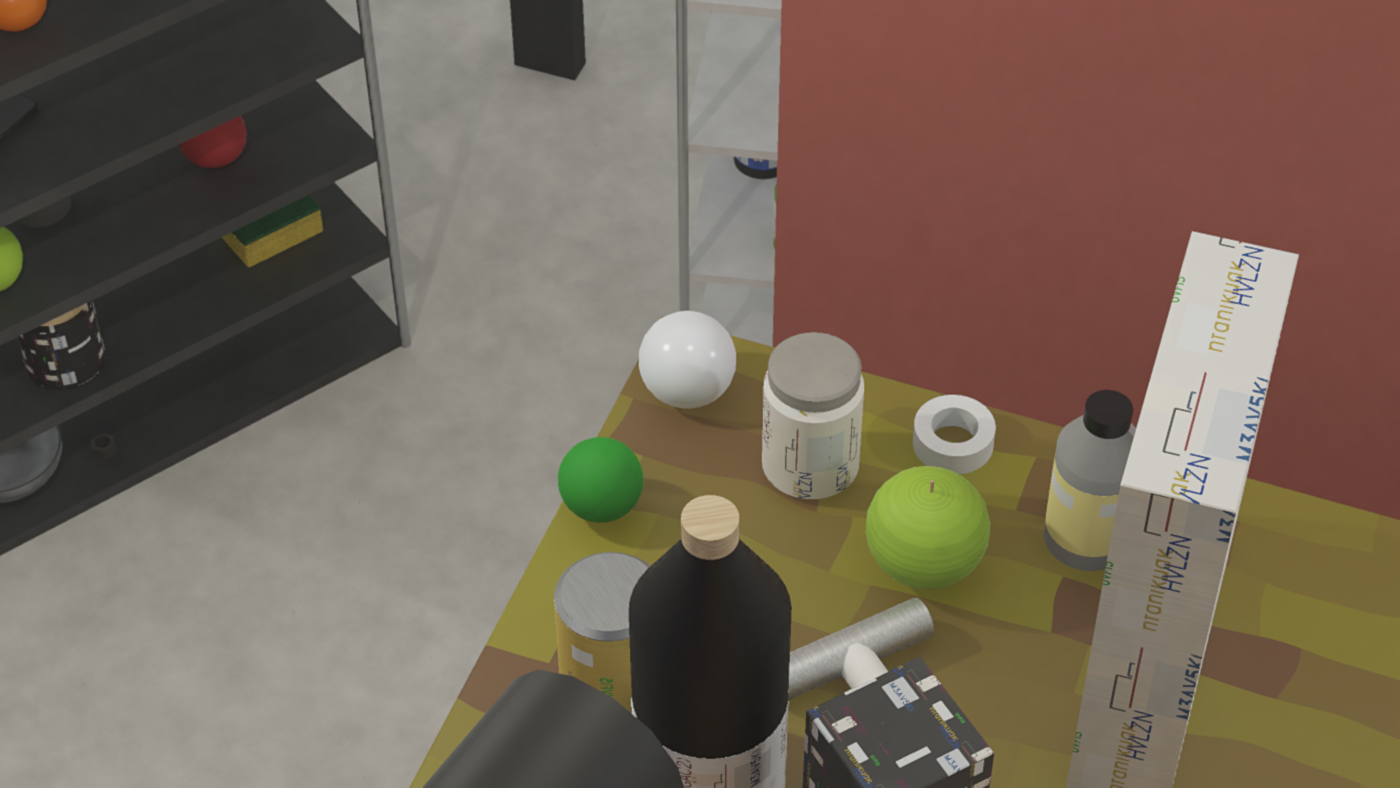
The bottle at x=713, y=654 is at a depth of 4.6 feet.
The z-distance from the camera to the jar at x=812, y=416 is 5.7 feet.
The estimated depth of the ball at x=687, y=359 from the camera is 5.9 feet.
